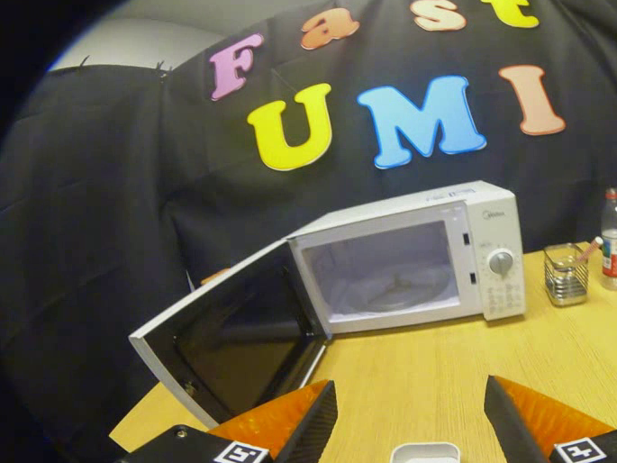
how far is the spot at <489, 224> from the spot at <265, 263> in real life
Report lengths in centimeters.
About 33.2 centimeters, straight-line.
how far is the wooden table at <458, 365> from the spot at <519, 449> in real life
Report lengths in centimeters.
About 32.7 centimeters, straight-line.
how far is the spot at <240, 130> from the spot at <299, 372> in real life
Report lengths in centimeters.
About 93.2 centimeters, straight-line.
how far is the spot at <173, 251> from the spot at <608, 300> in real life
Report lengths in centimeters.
About 130.1 centimeters, straight-line.
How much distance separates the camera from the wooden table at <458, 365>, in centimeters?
32.6 centimeters or so.
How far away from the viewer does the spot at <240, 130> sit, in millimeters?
The depth is 1018 millimeters.
